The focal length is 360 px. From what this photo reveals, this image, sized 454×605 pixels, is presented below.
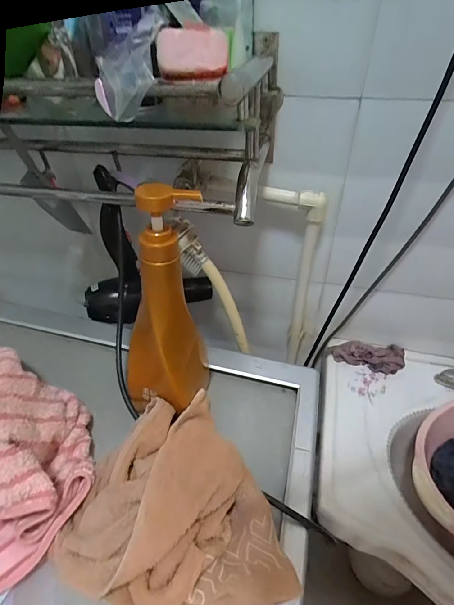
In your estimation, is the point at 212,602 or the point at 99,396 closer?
the point at 212,602

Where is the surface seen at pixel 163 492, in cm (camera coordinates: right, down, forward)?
(-5.7, 17.2, 32.3)

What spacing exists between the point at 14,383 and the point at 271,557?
30.0 cm

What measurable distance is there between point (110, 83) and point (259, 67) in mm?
211

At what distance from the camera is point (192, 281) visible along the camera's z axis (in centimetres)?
71.5

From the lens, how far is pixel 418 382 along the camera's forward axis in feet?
2.276

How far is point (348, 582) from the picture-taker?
1086mm

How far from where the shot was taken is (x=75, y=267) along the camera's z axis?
0.704 metres

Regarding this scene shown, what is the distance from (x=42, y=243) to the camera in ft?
2.722

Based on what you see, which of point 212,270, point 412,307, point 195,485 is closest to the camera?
point 195,485

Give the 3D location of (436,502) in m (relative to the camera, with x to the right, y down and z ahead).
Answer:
(0.283, 0.270, 0.485)

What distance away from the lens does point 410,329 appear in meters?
0.712

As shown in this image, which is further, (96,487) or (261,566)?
(96,487)

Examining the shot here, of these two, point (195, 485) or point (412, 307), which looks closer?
point (195, 485)

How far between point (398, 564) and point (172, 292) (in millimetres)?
480

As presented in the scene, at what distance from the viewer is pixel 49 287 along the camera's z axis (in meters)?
0.883

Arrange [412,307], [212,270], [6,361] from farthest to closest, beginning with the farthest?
[412,307]
[212,270]
[6,361]

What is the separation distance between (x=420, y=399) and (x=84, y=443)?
581 mm

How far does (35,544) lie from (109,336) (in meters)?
0.277

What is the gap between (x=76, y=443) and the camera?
0.402 metres

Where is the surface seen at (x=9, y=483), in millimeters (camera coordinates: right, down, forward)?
(-185, 154, 305)

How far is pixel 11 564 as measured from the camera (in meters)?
0.325

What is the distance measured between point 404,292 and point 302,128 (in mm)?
342
